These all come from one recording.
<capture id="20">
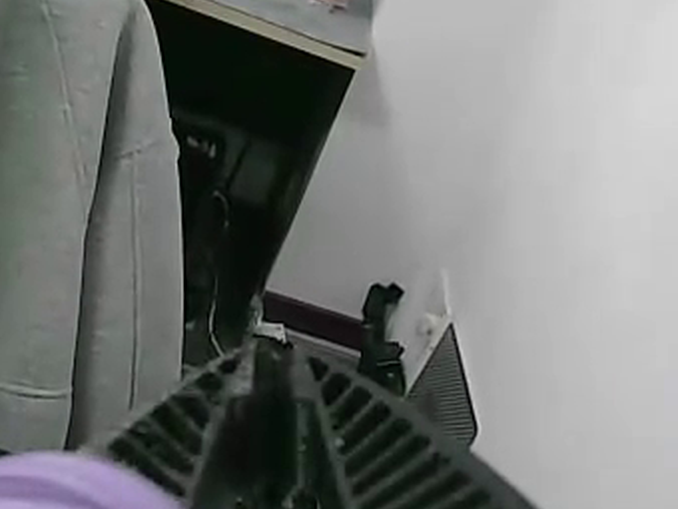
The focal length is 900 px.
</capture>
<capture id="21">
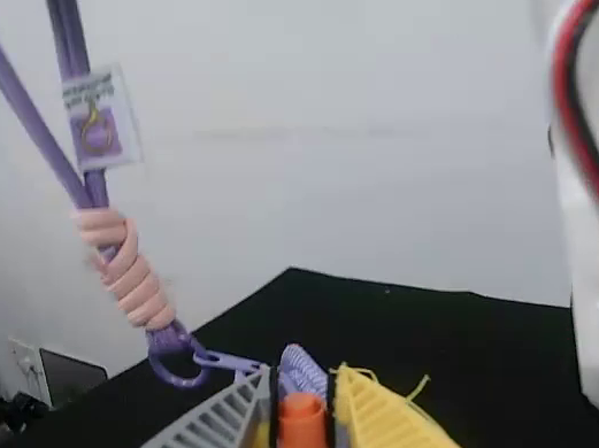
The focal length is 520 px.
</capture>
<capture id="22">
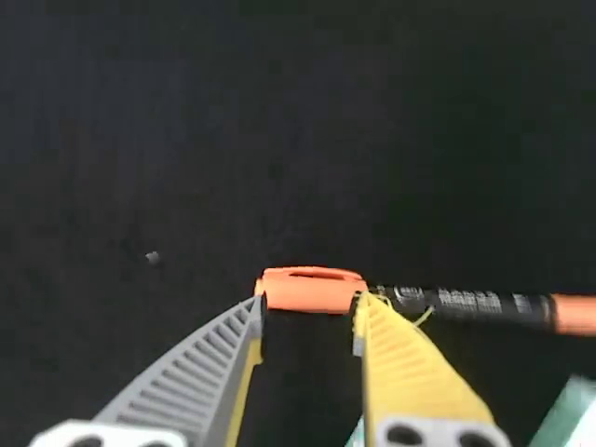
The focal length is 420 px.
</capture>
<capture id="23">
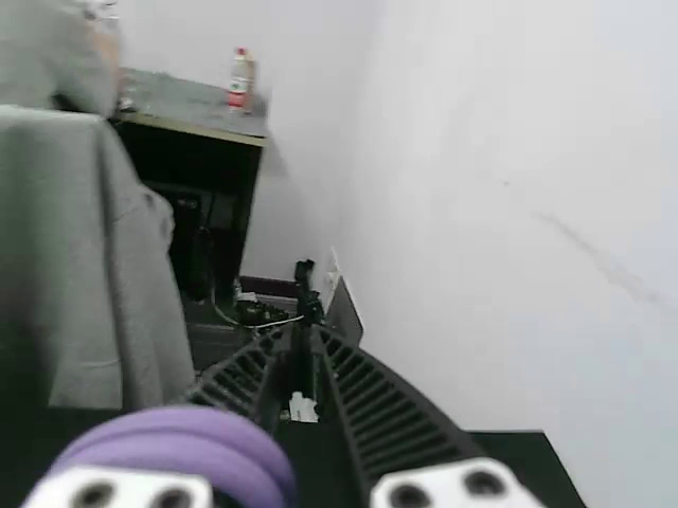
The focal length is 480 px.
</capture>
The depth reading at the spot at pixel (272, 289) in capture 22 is 0.15 metres.
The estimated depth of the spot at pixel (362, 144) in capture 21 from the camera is 0.78 metres.
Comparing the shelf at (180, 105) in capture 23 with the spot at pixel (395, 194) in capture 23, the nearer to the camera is the spot at pixel (395, 194) in capture 23.
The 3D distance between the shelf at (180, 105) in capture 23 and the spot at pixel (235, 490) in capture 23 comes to 1.41 metres.
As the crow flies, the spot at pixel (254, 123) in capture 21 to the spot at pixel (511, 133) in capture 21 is 0.42 metres.
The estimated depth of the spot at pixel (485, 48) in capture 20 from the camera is 1.64 metres.
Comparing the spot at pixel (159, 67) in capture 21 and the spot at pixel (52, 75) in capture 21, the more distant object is the spot at pixel (52, 75) in capture 21.
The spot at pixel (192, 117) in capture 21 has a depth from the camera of 0.98 metres.
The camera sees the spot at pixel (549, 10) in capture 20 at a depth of 1.51 metres.
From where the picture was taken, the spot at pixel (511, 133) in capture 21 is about 0.66 metres away.
